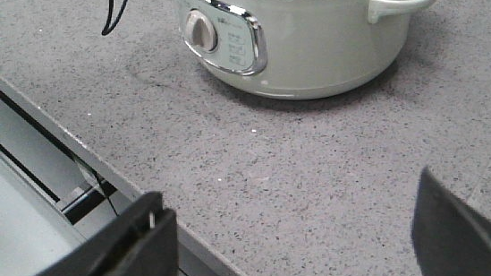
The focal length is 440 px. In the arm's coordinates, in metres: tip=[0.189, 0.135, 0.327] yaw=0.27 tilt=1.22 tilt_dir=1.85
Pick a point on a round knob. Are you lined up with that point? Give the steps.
Round knob: pixel (199, 29)
Going straight down, the gripper lands: below the picture
Offset right in the picture ≈ -0.082 m
Offset up in the picture ≈ 0.272 m
Picture right, in the arm's axes = (cos(yaw), sin(yaw)) = (cos(0.27), sin(0.27)) = (0.964, 0.267)
Picture up, in the arm's axes = (-sin(yaw), cos(yaw)) = (-0.267, 0.964)
Move = offset right × picture right + offset up × picture up = -0.082 × (0.964, 0.267) + 0.272 × (-0.267, 0.964) = (-0.152, 0.240) m
New position = tip + move = (0.189, 0.135) + (-0.152, 0.240) = (0.037, 0.375) m
Length of the move = √((-0.152)² + 0.240²) = 0.284 m
Lined up (within 0.02 m)? 0.284 ≥ 0.02, so no
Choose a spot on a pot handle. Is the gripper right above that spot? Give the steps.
Pot handle: pixel (380, 6)
Going straight down, the gripper lands: below the picture
Offset right in the picture ≈ 0.075 m
Offset up in the picture ≈ 0.259 m
Picture right, in the arm's axes = (cos(yaw), sin(yaw)) = (cos(0.27), sin(0.27)) = (0.964, 0.267)
Picture up, in the arm's axes = (-sin(yaw), cos(yaw)) = (-0.267, 0.964)
Move = offset right × picture right + offset up × picture up = 0.075 × (0.964, 0.267) + 0.259 × (-0.267, 0.964) = (0.003, 0.270) m
New position = tip + move = (0.189, 0.135) + (0.003, 0.270) = (0.192, 0.405) m
Length of the move = √(0.003² + 0.270²) = 0.270 m
Lined up (within 0.02 m)? 0.270 ≥ 0.02, so no
